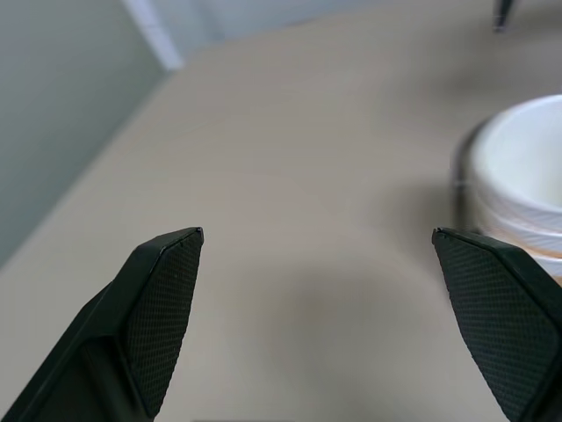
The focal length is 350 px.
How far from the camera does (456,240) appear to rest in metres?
0.091

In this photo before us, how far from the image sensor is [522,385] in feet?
0.215

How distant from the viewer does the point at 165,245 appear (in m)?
0.077

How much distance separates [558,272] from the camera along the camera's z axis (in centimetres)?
16.2

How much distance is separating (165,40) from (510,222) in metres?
1.013

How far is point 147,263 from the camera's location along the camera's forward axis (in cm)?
7.1

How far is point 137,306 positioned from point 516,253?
78mm

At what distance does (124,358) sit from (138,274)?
1.6 centimetres

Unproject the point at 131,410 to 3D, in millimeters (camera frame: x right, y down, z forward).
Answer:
(-28, 36, 63)

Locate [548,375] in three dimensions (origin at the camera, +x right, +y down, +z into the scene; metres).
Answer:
(0.047, 0.029, 0.060)

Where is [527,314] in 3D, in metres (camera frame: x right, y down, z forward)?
(0.046, 0.019, 0.064)

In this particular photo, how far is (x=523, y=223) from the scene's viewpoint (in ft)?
0.544

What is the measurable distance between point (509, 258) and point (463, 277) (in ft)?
0.056

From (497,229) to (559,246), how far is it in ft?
0.093

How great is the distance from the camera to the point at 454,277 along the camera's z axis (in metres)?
0.093

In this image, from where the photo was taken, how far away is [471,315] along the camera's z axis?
0.084 meters

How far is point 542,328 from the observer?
0.199ft
